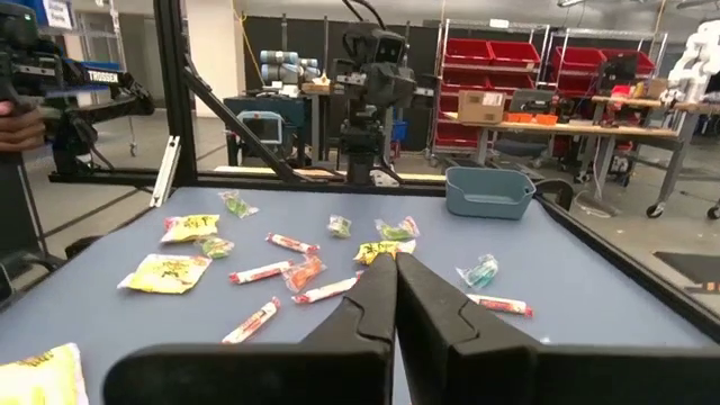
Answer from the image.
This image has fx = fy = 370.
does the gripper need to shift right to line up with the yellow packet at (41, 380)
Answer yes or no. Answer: no
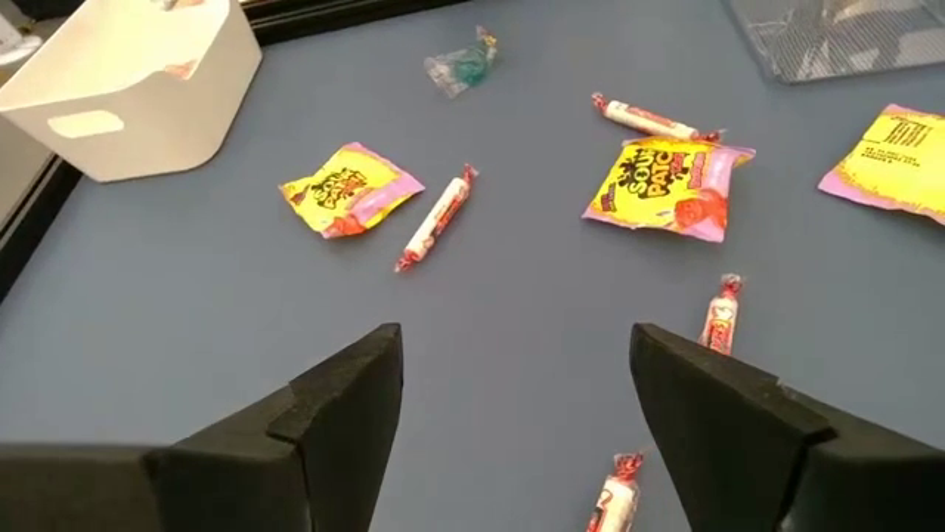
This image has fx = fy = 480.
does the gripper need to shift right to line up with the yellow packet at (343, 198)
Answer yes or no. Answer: no
